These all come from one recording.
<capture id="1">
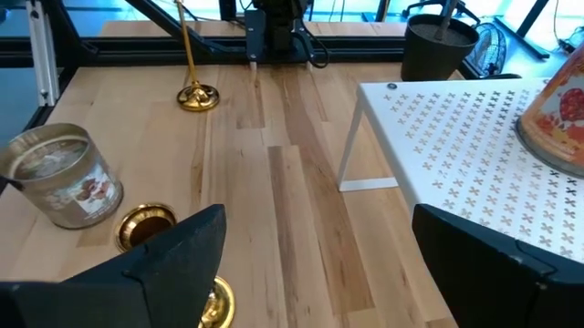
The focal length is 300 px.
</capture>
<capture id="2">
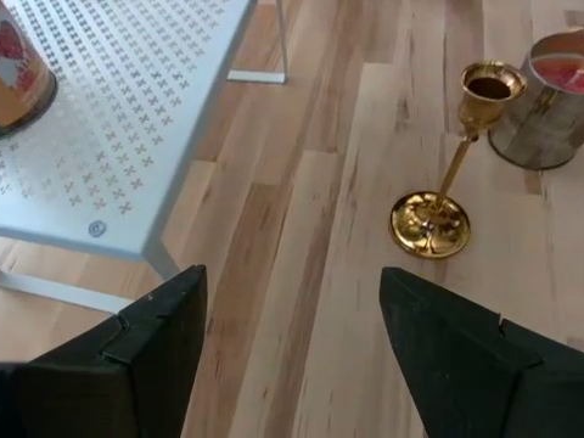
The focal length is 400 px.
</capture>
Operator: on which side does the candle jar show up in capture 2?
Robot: Right
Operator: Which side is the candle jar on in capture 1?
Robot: Left
